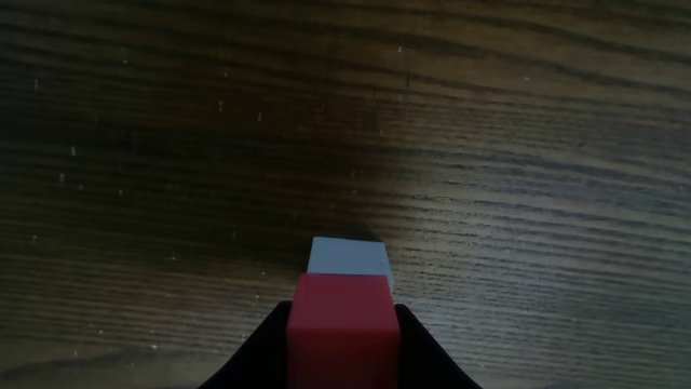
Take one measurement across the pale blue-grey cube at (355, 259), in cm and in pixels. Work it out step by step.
Physical span ≈ 2.6 cm
Edge pixels: (310, 251), (389, 265)
Span in pixels = √((389 - 310)² + (265 - 251)²) = 80 px
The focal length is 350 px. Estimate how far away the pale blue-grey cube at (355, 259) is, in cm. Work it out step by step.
Depth = focal length × physical span / span in pixels = 350 × 2.6 / 80 = 11.4 cm
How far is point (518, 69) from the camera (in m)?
0.11
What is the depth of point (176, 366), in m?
0.14
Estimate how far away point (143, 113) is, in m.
0.12
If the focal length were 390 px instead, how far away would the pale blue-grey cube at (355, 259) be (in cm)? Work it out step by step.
Depth = focal length × physical span / span in pixels = 390 × 2.6 / 80 = 12.7 cm
